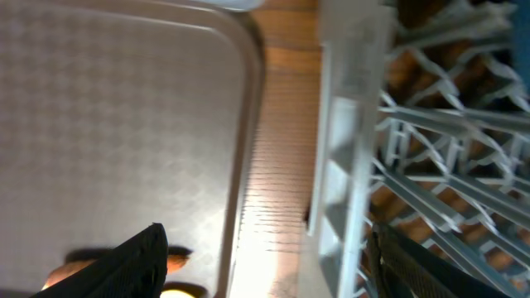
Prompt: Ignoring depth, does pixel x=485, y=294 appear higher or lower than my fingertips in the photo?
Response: Pixel x=485, y=294 is lower in the photo.

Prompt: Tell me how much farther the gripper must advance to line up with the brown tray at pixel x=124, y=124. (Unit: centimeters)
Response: About 14.2 cm, forward only.

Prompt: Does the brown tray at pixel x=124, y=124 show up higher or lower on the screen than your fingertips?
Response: The brown tray at pixel x=124, y=124 is higher in the image.

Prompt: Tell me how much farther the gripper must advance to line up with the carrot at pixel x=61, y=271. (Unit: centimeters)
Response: About 9.8 cm, forward only.

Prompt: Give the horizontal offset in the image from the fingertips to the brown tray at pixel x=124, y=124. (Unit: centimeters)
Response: Estimate: 11.8 cm to the left.

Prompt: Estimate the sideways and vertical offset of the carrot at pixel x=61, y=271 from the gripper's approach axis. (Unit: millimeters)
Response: You'd move 181 mm to the left and 129 mm down.

